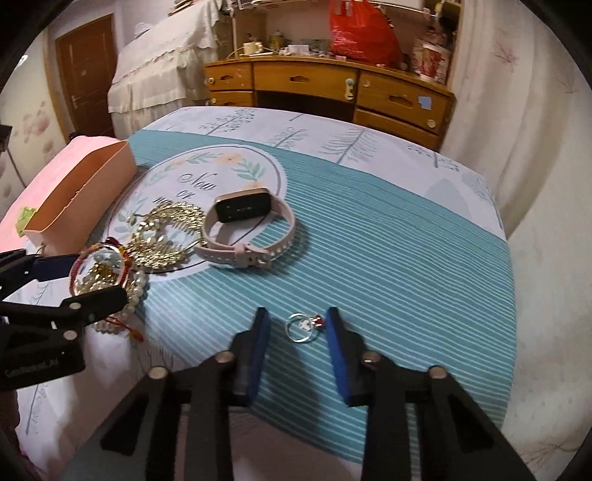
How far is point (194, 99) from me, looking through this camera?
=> Maybe 99.8 centimetres.
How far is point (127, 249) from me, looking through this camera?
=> Maybe 14.3 centimetres.
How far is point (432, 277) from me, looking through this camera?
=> Maybe 14.6 centimetres.
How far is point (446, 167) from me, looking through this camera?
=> Maybe 24.7 centimetres.
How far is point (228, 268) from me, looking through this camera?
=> Maybe 15.2 centimetres.
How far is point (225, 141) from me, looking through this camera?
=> Maybe 27.3 centimetres.
